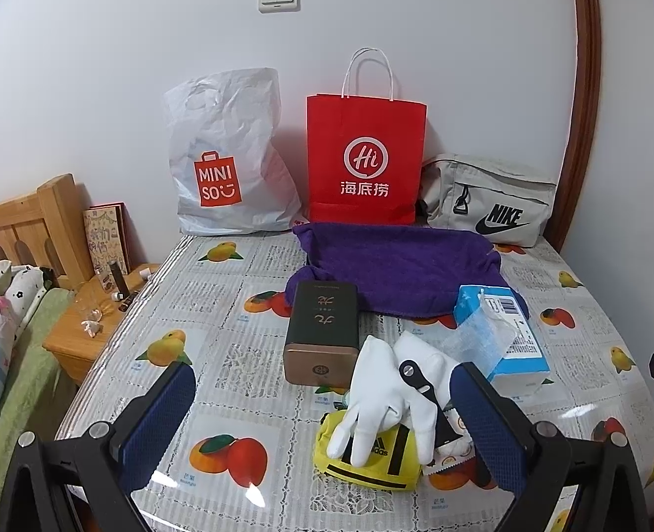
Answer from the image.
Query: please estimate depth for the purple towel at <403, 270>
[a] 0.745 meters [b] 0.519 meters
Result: b
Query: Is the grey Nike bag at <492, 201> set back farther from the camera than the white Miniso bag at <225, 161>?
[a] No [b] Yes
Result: b
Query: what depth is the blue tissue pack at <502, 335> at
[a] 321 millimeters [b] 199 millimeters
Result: a
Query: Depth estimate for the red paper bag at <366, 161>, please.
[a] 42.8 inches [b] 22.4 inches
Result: b
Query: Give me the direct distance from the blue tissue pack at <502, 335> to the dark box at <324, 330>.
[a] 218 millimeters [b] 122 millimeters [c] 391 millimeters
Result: a
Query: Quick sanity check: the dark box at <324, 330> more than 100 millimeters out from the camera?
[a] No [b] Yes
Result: b
